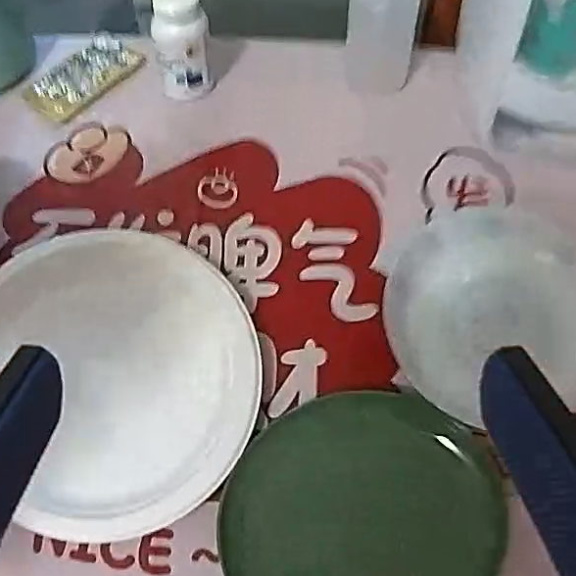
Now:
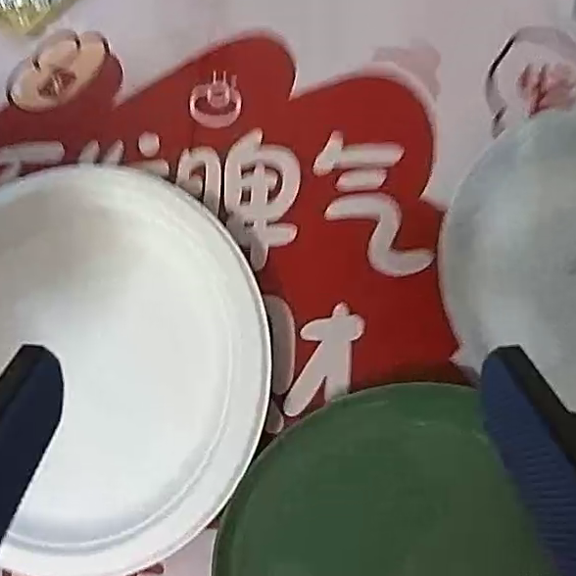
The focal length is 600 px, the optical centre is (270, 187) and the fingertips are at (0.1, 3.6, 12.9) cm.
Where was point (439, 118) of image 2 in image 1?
[385, 210]
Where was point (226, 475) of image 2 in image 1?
[224, 460]
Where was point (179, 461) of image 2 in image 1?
[186, 449]
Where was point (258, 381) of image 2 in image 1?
[251, 393]
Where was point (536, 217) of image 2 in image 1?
[455, 284]
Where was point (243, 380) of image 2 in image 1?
[238, 392]
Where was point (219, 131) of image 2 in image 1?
[220, 212]
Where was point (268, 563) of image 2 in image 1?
[257, 527]
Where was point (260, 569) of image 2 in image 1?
[251, 531]
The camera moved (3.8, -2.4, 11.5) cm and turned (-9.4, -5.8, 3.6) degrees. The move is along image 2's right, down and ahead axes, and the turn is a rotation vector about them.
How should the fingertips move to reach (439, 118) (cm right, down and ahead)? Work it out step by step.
Match in image 1: (385, 210)
Lens distortion: too large to triangulate
Estimated depth ≈ 34.2 cm
Right of the camera ≈ 9.9 cm
Down from the camera ≈ -4.1 cm
From the fingertips = (right, down, depth) - fingertips = (9.9, -4.1, 34.2) - (0.1, 3.6, 12.9) = (9.8, -7.7, 21.3) cm
Between the fingers? no
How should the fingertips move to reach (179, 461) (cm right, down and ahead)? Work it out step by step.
Match in image 1: (186, 449)
Lens distortion: noticeable, but triangulation still works here
With the camera's turn undone = (186, 449) rotated by (9.4, 5.8, -3.6) degrees = (263, 340)
Parallax in y = 340 - 461 = -121 px
Pixels from centre = 340 - 187 = 153 px
Depth = (focal length · move down - pixels from centre · move ahead) / parallax = (600 · (-2.4) - 153 · 11.5) / (-121) = (-1440 - 1759.5) / (-121) = -3199.5 / (-121) = 26.4 cm
Right of the camera ≈ -4.4 cm
Down from the camera ≈ 13.2 cm
From the fingertips = (right, down, depth) - fingertips = (-4.4, 13.2, 26.4) - (0.1, 3.6, 12.9) = (-4.5, 9.6, 13.5) cm
Between the fingers? no
